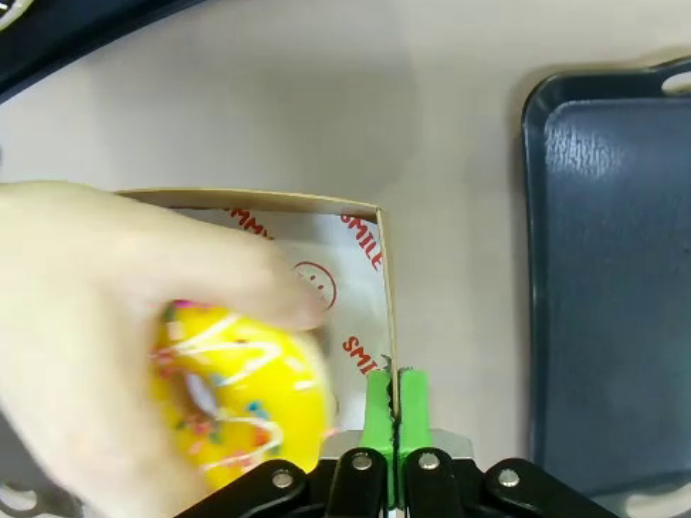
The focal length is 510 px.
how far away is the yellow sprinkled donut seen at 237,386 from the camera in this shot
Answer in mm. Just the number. 167
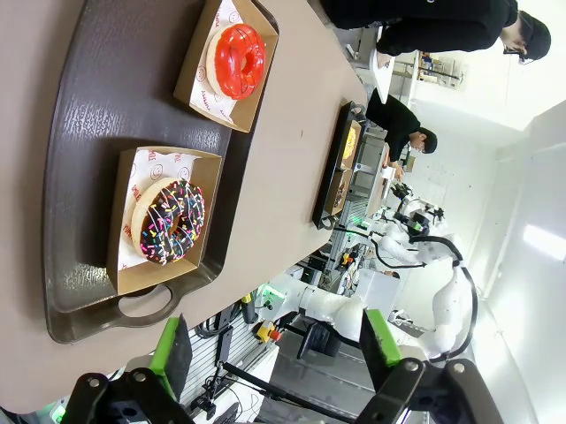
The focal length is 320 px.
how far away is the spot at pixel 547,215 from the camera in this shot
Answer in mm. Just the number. 2409
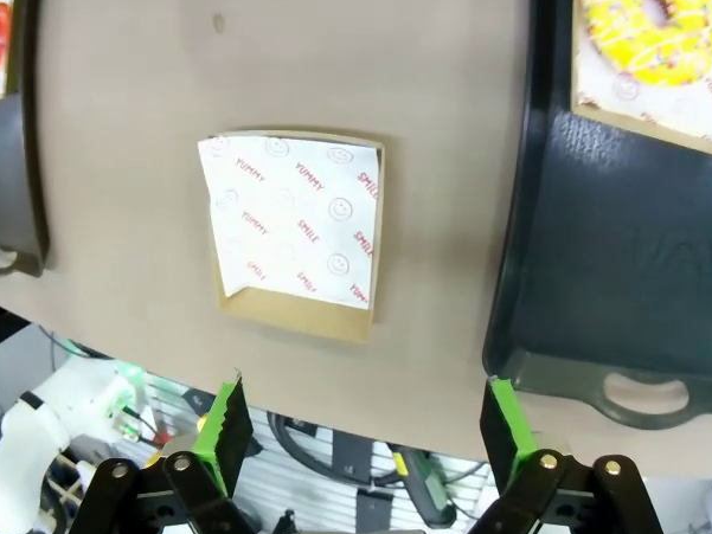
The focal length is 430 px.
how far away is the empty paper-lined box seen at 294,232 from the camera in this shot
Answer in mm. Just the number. 328
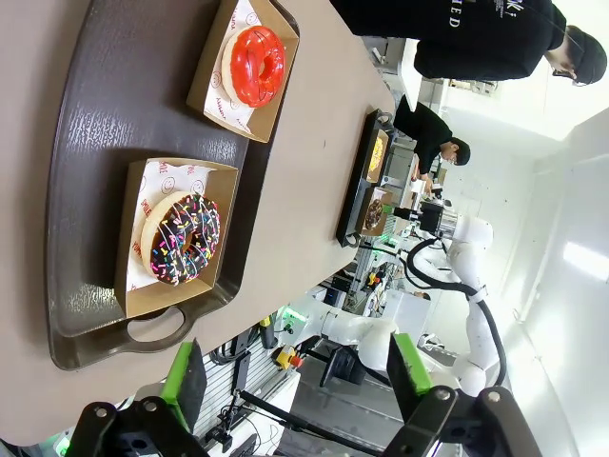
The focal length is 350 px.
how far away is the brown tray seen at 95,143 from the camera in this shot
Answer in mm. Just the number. 231
